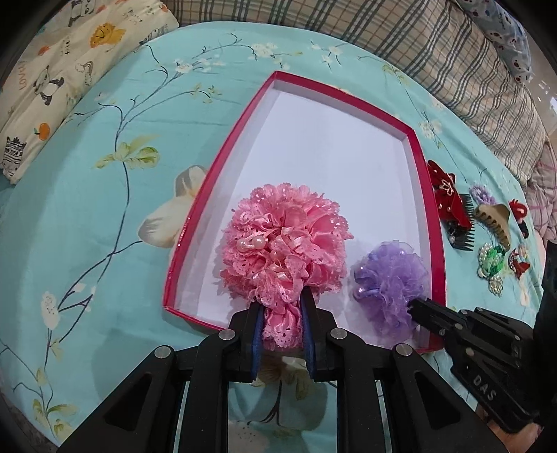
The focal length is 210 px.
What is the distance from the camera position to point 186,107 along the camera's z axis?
198mm

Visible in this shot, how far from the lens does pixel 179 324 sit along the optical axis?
0.125m

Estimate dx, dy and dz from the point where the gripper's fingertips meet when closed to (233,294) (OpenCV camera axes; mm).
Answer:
(-32, 3, 8)

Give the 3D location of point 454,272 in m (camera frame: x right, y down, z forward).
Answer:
(0.239, 0.048, 0.223)

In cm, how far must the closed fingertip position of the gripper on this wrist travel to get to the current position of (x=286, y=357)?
4.8

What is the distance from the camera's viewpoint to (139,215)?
14.5 centimetres

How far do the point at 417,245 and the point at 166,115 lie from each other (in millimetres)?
313

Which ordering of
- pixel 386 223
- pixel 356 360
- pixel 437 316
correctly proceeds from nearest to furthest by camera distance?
1. pixel 356 360
2. pixel 437 316
3. pixel 386 223

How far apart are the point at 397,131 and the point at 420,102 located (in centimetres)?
17.5

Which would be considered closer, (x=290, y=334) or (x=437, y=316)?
(x=290, y=334)

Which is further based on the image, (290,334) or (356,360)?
(290,334)

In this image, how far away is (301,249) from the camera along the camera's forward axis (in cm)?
11.2

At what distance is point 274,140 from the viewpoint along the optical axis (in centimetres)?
20.5

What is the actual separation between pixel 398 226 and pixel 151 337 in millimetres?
240

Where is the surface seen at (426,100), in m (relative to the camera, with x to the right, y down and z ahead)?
(0.324, -0.306, 0.323)

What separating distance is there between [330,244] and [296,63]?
322 millimetres

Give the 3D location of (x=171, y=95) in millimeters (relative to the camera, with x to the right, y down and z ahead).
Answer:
(-137, -177, 199)

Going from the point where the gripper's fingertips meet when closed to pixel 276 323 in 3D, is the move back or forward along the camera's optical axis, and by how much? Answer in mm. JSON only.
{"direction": "back", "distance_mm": 34}

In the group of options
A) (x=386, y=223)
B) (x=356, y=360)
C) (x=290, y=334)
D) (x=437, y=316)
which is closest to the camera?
(x=356, y=360)

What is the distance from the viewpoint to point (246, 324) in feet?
0.272

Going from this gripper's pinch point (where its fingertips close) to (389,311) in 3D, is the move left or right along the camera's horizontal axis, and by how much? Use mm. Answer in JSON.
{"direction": "right", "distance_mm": 86}

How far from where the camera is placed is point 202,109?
201 millimetres

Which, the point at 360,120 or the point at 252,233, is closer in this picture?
the point at 252,233

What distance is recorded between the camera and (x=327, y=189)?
197 millimetres

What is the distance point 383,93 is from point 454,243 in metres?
0.265

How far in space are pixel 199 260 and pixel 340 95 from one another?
0.878ft

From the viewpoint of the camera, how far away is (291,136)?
213 millimetres
